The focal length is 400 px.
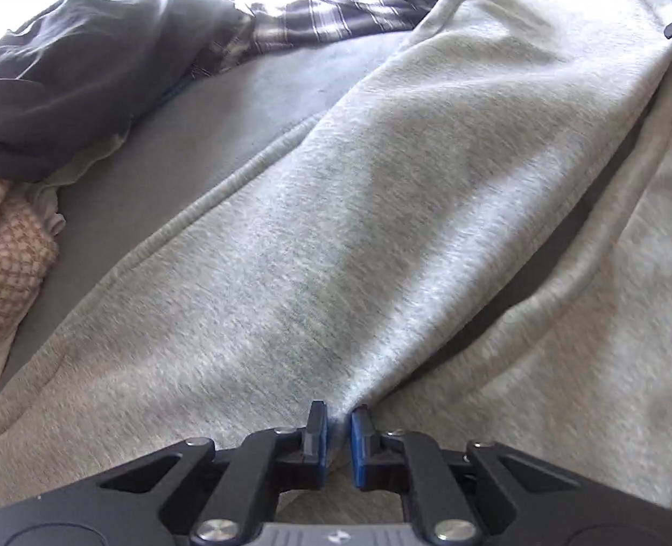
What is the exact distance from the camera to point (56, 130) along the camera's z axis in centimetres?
27.8

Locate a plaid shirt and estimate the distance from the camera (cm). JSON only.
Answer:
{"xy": [334, 11], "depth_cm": 38.4}

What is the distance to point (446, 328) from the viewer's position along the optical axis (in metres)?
0.159

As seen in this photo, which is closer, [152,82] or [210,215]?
[210,215]

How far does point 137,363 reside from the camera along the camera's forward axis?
0.689ft

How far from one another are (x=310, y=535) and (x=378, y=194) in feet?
0.513

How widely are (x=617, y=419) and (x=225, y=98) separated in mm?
377

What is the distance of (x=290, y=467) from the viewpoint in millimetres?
92

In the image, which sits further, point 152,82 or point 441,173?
point 152,82

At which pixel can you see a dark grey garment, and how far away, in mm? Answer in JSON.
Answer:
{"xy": [65, 75], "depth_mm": 283}

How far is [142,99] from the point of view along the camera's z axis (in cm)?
33.6

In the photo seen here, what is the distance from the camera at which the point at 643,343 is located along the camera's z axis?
0.511 ft

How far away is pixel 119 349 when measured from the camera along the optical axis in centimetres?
21.9

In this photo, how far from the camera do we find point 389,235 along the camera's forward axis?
0.604 feet

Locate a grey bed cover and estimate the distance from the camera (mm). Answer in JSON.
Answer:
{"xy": [275, 86], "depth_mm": 329}

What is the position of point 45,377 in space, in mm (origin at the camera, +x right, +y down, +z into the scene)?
(-205, 67, 224)

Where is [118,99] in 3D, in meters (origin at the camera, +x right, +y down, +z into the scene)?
(-0.201, -0.168, 0.314)

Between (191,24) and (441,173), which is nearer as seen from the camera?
(441,173)

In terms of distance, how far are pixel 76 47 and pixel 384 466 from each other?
422mm

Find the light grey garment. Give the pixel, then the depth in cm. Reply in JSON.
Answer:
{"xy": [388, 210], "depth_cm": 18.7}

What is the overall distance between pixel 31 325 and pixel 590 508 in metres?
0.382
